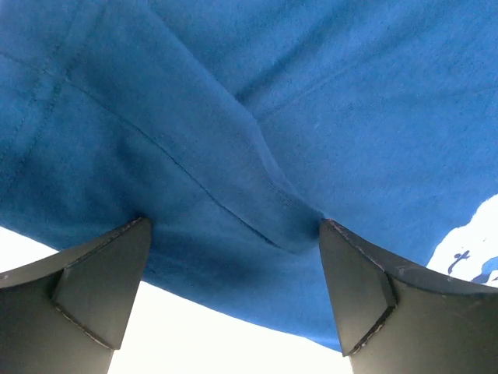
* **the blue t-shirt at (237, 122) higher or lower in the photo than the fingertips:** higher
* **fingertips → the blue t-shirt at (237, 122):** 0.05 metres
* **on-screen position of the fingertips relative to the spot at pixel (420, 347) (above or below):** above
